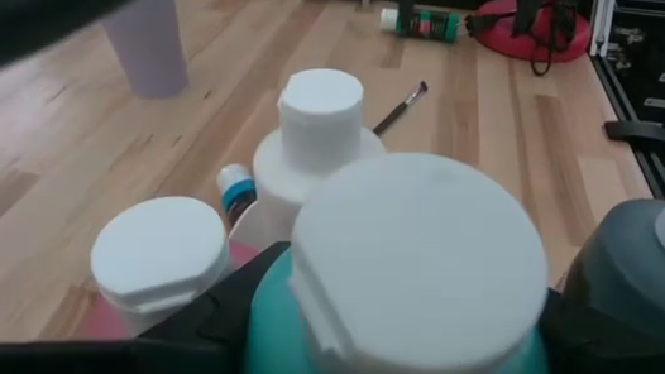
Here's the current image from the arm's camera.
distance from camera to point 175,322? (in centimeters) Roughly 6.3 cm
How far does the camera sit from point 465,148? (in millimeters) Roughly 375 mm
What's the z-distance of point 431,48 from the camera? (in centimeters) Roughly 51.5 cm
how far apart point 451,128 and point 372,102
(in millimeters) Roughly 86 mm
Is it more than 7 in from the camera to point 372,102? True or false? True
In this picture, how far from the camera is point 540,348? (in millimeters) Roughly 67 mm
